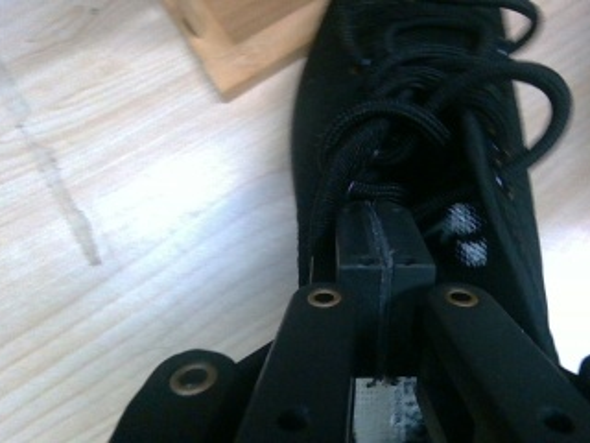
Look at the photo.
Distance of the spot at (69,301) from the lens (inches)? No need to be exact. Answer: Around 8 in.
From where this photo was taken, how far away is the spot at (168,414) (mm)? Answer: Maybe 54 mm.
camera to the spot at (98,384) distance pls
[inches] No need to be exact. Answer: The camera is 8 in from the spot at (98,384).
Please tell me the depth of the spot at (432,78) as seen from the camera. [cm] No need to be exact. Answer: Approximately 12 cm.
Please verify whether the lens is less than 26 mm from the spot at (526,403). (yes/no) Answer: No
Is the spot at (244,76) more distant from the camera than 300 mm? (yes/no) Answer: No
